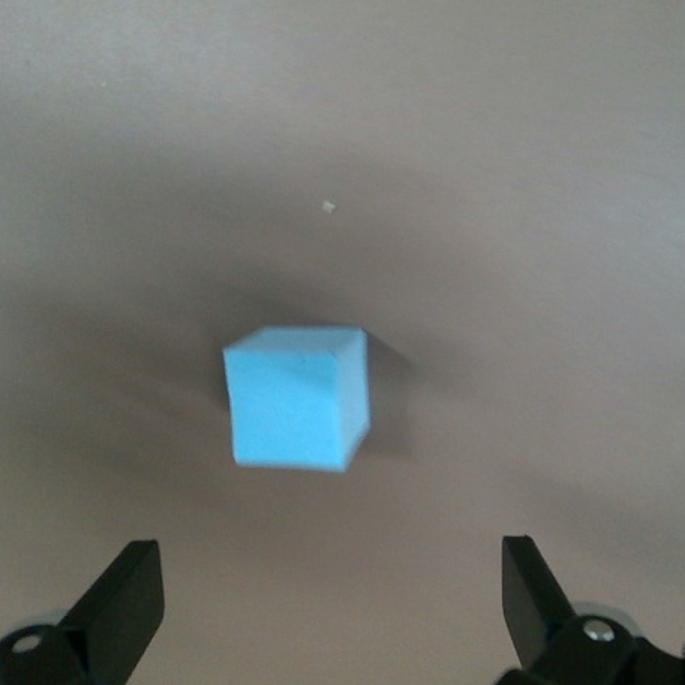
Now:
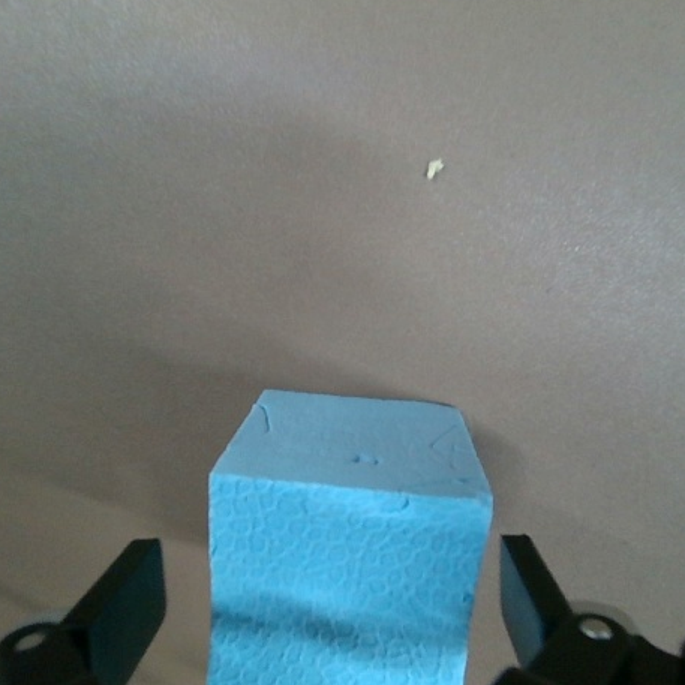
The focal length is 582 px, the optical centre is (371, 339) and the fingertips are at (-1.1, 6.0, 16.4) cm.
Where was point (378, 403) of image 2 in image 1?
[319, 329]
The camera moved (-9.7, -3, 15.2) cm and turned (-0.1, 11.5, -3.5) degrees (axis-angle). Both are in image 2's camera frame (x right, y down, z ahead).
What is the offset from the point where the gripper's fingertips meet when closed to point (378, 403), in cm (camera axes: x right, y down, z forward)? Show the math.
Match in image 1: (319, 329)
Lens distortion: small
Corrected for the turn = (319, 329) rotated by (0.1, -11.5, 3.5) degrees = (198, 321)
Disparity in x = 198 - 378 = -180 px
Pixels from centre = 198 - 371 = -173 px
Depth = (focal length * move right - pixels from centre * move ahead) / disparity = (582 * (-9.7) - (-173) * 15.2) / (-180) = (-5645.4 - (-2629.6)) / (-180) = -3015.8 / (-180) = 16.8 cm
Right of the camera = (x - centre x) * depth / focal length = (378 - 371) * 16.8 / 582 = 0.2 cm
Down from the camera = (y - centre y) * depth / focal length = (403 - 339) * 16.8 / 582 = 1.8 cm
Offset = (right, down, depth) - fingertips = (0.2, 1.8, 16.8) - (-1.1, 6.0, 16.4) = (1.3, -4.2, 0.4) cm
Between the fingers? no
